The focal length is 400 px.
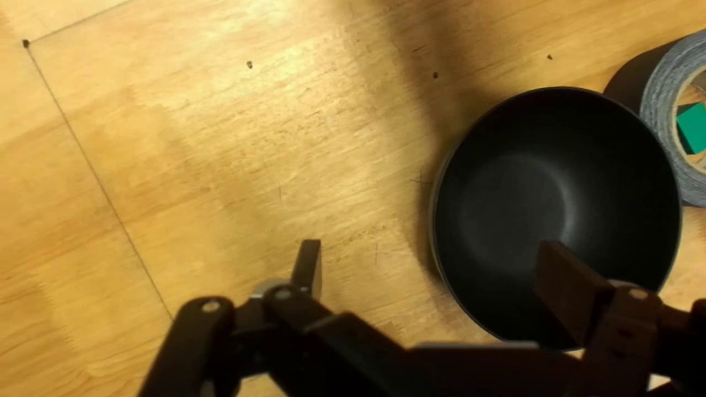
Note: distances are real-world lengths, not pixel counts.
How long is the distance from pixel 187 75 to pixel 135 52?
0.041 metres

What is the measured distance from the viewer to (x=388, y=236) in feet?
1.059

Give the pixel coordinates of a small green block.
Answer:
(692, 128)

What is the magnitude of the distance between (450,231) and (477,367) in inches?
8.97

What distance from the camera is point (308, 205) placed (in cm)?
31.7

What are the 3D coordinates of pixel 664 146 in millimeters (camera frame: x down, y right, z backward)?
(-35, 201, -263)

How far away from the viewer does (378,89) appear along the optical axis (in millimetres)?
314

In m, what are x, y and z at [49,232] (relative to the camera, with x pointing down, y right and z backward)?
(0.024, -0.232, -0.308)

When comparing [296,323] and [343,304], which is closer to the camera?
[296,323]

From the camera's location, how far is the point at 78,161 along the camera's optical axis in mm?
305

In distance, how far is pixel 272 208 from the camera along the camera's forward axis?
0.316 m

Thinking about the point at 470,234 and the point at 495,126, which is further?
the point at 470,234

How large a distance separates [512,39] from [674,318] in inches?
10.28

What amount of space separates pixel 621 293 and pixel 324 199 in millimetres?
226

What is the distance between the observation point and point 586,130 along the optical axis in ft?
0.943

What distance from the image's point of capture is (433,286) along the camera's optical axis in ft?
1.075

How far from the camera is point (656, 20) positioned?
1.058ft
